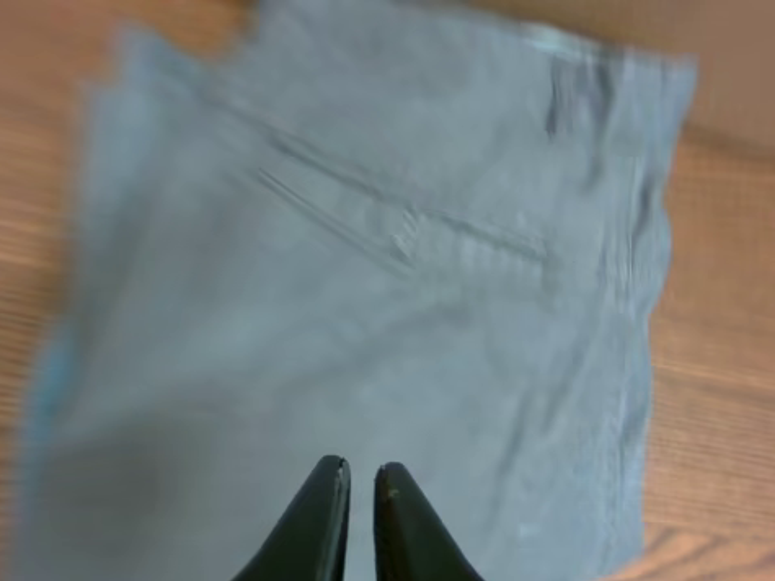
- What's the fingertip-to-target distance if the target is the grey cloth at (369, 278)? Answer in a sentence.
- The gap is 5.1 in.
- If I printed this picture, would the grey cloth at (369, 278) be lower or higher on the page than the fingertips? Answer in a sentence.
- In the picture, the grey cloth at (369, 278) appears higher than the fingertips.
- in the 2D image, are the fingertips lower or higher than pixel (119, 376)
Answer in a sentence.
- The fingertips are lower in the 2D image.
